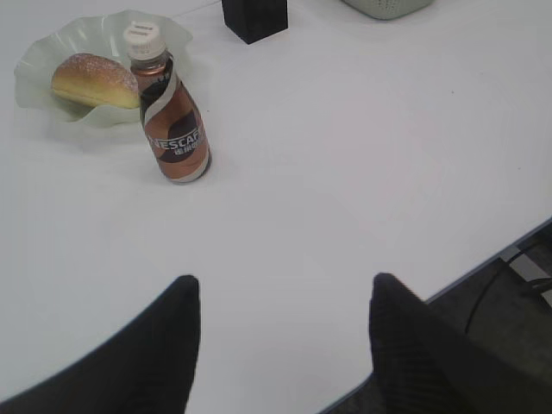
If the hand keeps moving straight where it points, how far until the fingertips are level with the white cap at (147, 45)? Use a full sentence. The white cap at (147, 45) lies ahead of the gripper tips, along the gripper axis, by 26.3 centimeters.
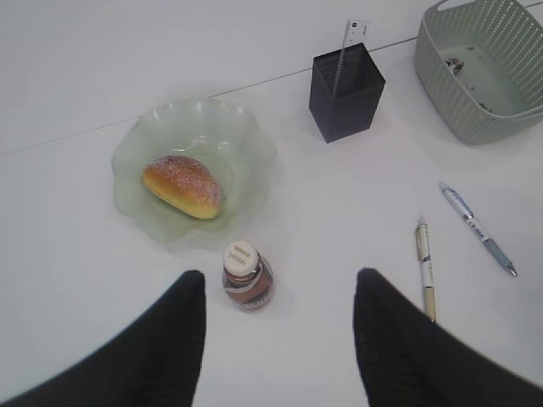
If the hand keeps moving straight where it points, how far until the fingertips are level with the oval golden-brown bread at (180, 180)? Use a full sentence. The oval golden-brown bread at (180, 180) lies ahead of the gripper tips, along the gripper axis, by 39.8 centimeters.
